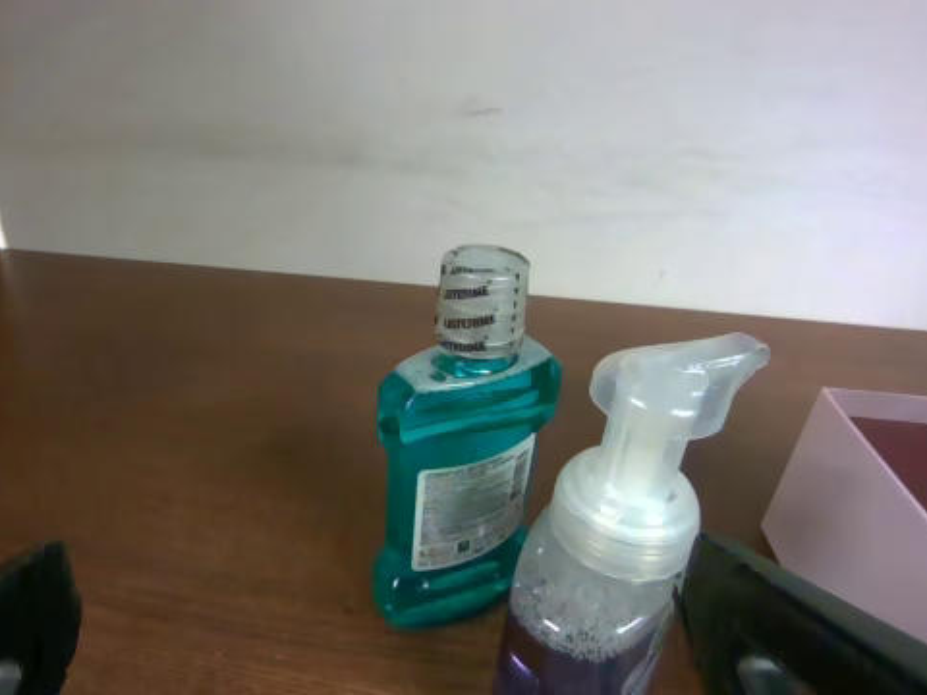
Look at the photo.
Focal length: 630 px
Suppose the picture is rotated 180 degrees. Which side of the gripper would the soap bottle @ (605, 553) then be on, left or right?
left
Which way should the camera turn, left or right, for the soap bottle @ (605, 553) to still be visible after whatever is at the centre of the current view has left the frame?
right
